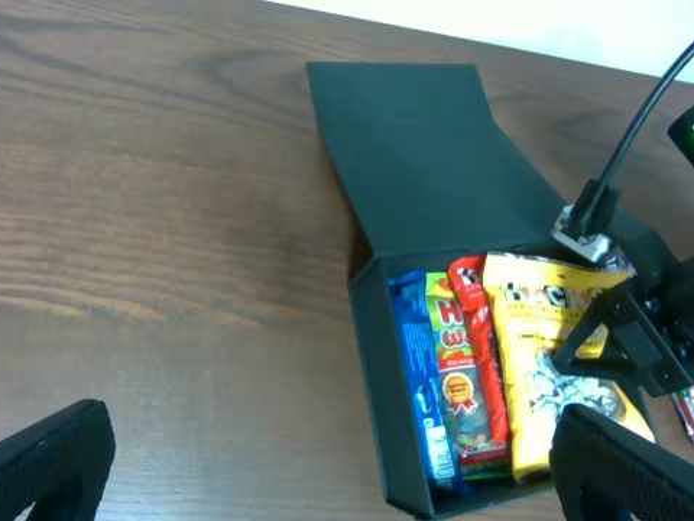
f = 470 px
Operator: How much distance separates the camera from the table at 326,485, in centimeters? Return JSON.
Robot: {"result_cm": 36.5}
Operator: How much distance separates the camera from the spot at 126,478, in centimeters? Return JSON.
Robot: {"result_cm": 33.1}
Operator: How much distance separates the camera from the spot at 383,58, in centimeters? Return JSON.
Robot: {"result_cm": 51.6}
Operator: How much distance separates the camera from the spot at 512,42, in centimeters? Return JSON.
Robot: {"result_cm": 57.4}
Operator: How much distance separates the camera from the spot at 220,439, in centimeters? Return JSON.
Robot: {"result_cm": 35.6}
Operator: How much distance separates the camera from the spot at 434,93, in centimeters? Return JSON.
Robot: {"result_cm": 51.5}
